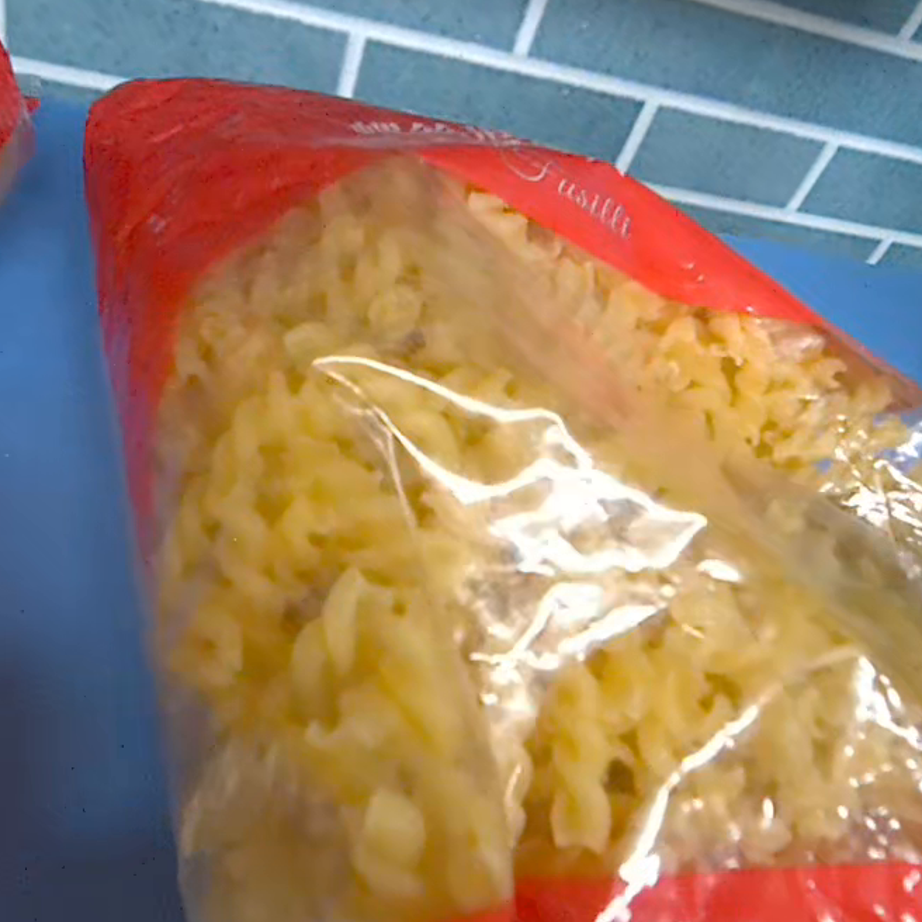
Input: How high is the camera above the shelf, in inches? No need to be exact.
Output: The camera is 6 in above the shelf.
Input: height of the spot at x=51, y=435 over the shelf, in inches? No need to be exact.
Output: Measured up from the shelf, the spot at x=51, y=435 is at 0 in.
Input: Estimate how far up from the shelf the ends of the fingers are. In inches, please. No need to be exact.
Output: To bring its tips level with the shelf, the hand must descend 2 in.
